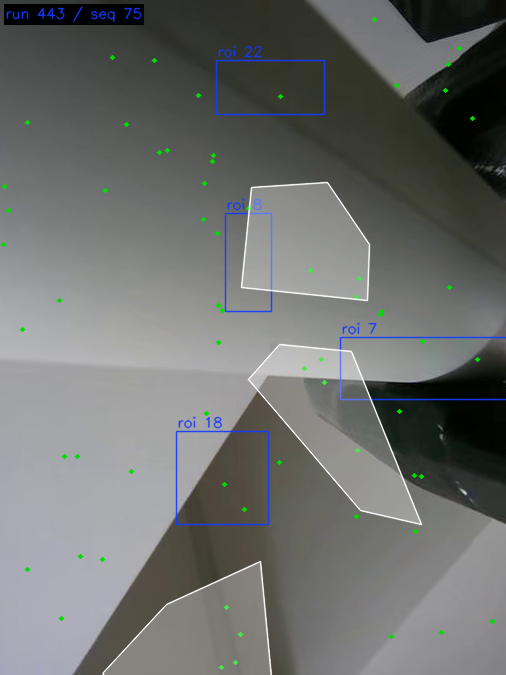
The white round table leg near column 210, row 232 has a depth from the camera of 54 millimeters.
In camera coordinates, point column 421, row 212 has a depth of 65 millimeters.
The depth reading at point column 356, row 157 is 58 millimeters.
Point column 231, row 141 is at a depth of 50 millimeters.
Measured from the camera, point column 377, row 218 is 61 millimeters away.
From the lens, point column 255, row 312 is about 63 millimeters away.
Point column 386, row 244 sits 63 millimeters from the camera.
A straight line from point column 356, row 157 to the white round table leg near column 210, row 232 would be 23 millimeters long.
